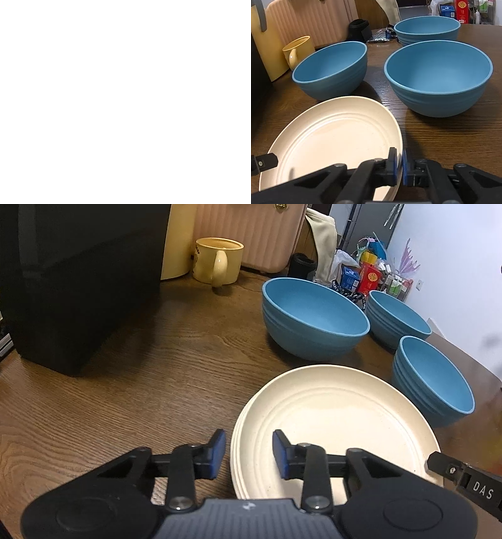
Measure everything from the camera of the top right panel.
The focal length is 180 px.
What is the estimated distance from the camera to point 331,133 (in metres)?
0.23

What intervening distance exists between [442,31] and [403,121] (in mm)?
280

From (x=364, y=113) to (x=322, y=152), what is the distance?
0.07 metres

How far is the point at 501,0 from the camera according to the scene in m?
1.25

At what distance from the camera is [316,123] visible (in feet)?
0.79

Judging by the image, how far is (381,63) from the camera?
1.362 feet

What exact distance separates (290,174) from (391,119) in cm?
14.3

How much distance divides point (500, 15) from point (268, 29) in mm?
1958

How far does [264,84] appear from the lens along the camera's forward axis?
1.494ft

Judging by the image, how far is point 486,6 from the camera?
143.6 cm

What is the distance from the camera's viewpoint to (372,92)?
335 mm

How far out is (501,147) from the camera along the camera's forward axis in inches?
7.22

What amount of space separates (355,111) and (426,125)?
0.332 ft

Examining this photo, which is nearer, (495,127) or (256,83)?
(495,127)

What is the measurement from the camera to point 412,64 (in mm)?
293

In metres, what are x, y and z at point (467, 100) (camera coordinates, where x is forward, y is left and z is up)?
(0.186, -0.102, 0.003)

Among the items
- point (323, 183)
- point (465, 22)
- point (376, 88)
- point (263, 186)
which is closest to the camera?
point (323, 183)

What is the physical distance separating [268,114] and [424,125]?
349 mm

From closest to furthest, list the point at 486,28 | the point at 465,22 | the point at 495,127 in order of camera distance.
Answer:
the point at 495,127 < the point at 486,28 < the point at 465,22

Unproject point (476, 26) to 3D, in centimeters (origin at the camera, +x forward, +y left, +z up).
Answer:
(50.6, -32.9, 26.2)

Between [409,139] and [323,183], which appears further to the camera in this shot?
[409,139]

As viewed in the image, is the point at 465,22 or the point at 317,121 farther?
the point at 465,22

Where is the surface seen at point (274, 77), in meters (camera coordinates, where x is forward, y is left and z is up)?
(0.499, 0.322, 0.079)
